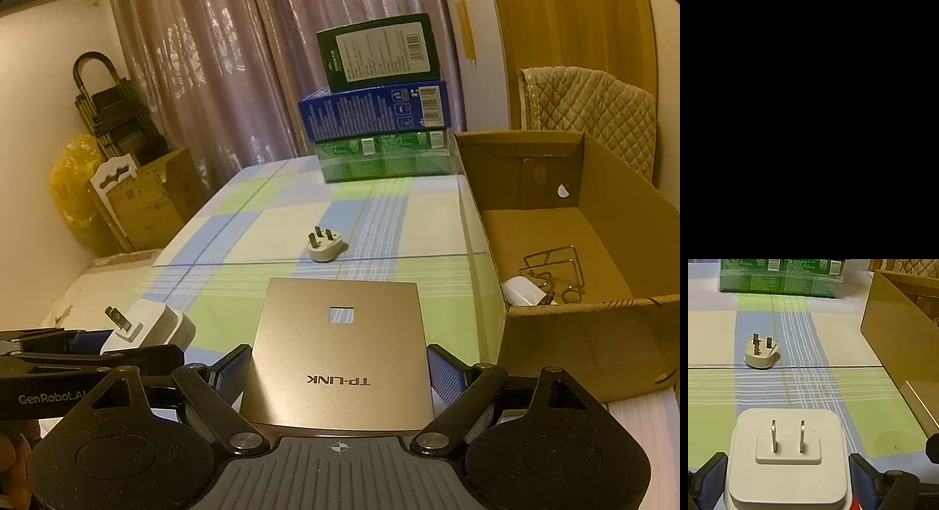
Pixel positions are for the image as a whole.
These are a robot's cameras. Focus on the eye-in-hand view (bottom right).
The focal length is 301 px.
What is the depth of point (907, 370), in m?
0.411
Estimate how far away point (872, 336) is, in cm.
51.3
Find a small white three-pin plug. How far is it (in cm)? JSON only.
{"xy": [760, 354], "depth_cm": 43.4}
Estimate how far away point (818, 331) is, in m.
0.539
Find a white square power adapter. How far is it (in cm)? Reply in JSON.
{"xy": [789, 464], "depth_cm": 13.1}
